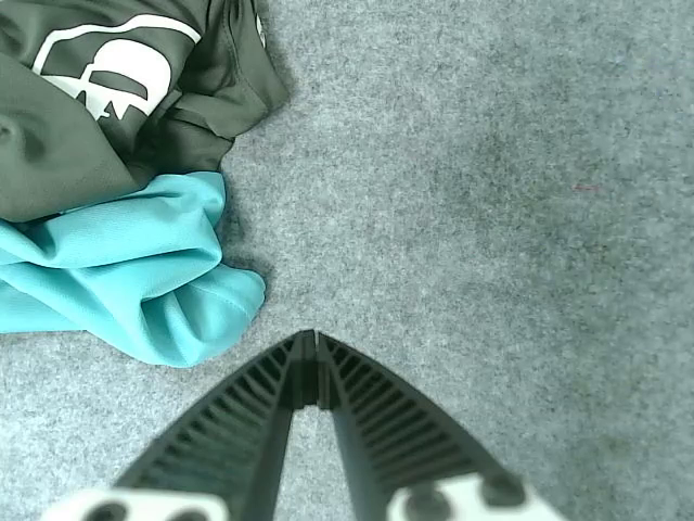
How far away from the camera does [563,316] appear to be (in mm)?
263

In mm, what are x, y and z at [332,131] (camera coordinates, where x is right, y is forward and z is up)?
(-7, 275, 72)

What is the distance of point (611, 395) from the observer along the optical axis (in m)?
0.26

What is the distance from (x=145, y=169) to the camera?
0.25m

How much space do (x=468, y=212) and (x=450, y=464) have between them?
20.0 cm

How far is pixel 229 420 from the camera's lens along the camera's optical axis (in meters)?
0.10

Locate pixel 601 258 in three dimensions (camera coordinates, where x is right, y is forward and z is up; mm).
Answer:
(136, 261, 1)

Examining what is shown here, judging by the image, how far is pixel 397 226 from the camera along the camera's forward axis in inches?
10.68

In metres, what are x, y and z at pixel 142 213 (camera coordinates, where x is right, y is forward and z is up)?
(-0.098, 0.238, 0.023)

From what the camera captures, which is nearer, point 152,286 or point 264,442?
point 264,442

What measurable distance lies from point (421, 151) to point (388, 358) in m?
0.12

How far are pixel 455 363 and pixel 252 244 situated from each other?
131 millimetres

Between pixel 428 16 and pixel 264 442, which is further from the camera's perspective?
pixel 428 16

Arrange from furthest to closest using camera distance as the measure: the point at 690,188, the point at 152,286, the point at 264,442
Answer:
the point at 690,188, the point at 152,286, the point at 264,442

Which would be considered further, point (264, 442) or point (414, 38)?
point (414, 38)

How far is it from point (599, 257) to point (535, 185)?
5.1 cm

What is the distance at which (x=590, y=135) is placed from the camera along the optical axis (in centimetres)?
26.2

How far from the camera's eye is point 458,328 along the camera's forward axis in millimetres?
268

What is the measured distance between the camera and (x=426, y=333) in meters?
0.27

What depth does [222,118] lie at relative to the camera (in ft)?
0.84

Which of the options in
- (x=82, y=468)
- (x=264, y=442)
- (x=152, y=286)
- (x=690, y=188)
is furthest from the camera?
(x=82, y=468)

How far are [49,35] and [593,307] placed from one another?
301mm

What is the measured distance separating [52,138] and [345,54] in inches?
6.12
